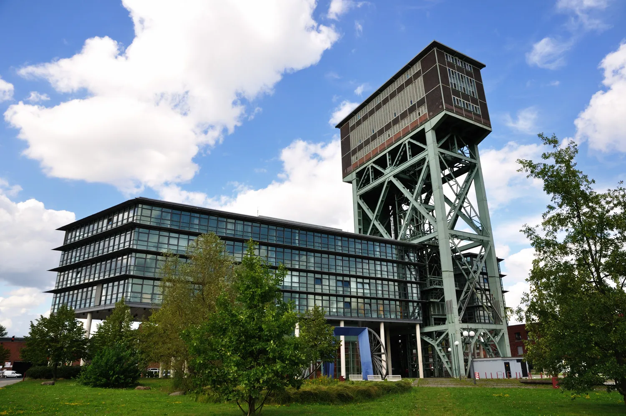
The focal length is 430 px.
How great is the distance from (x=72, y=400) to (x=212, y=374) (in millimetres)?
12464

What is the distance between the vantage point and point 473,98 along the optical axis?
6788 centimetres

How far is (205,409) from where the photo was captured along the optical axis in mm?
21984

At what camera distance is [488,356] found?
60281mm

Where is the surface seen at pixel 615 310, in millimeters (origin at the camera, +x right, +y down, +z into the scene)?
(13891, 4726, 19875)

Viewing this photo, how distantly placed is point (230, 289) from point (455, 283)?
160 feet

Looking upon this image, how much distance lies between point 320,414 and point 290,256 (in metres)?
40.2

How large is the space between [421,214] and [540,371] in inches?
2053

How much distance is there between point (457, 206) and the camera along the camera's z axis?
6444 cm

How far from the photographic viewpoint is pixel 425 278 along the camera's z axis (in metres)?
69.1

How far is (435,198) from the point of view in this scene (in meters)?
62.0

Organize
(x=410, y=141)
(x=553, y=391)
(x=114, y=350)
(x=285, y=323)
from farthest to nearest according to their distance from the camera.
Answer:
(x=410, y=141)
(x=114, y=350)
(x=553, y=391)
(x=285, y=323)

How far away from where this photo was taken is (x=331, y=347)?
121 ft

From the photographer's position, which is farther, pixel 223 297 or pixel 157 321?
pixel 157 321

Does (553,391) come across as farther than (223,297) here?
Yes

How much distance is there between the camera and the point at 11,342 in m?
75.1

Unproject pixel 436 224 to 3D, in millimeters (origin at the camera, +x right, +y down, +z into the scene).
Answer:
(17921, 2448, 62656)

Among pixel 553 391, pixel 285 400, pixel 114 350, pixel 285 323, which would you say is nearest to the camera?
pixel 285 323

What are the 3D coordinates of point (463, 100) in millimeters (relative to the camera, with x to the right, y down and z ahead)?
(23083, -16552, 66375)

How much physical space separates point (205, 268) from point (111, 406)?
13948mm

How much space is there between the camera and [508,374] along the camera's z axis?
172 feet

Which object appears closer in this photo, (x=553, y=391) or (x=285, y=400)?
(x=285, y=400)

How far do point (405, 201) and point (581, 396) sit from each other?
53.8m
